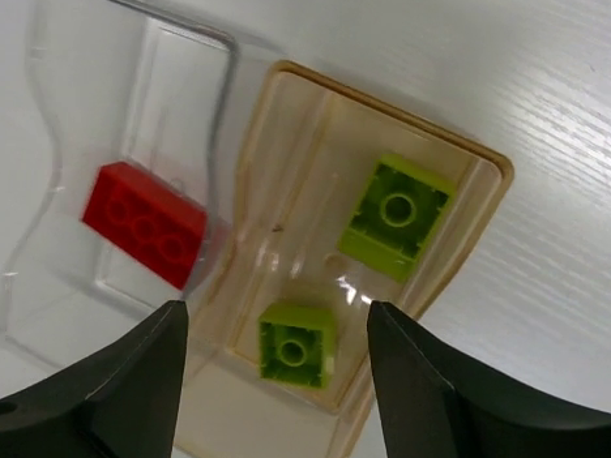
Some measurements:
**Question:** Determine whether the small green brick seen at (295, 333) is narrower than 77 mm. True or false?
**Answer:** True.

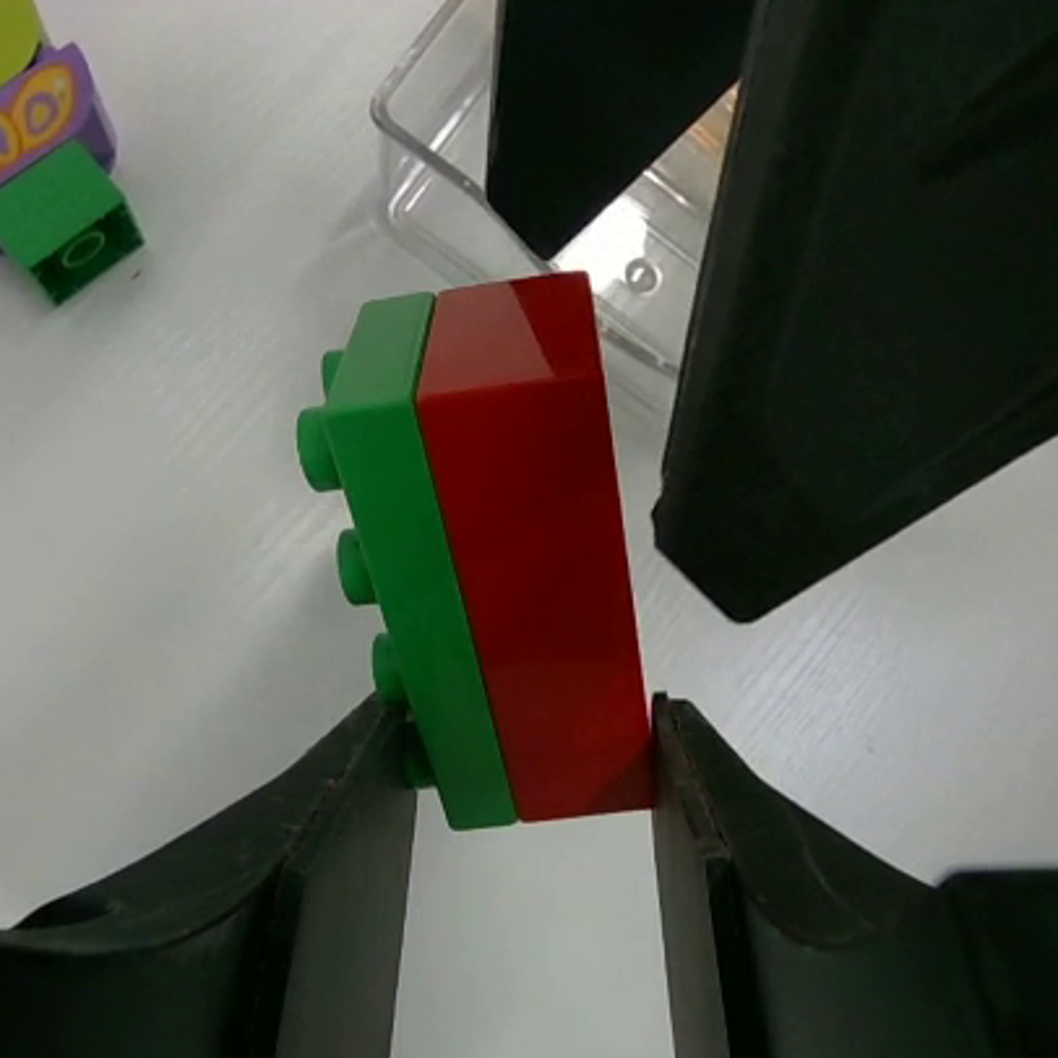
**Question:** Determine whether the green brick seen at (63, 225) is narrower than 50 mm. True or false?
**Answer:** True.

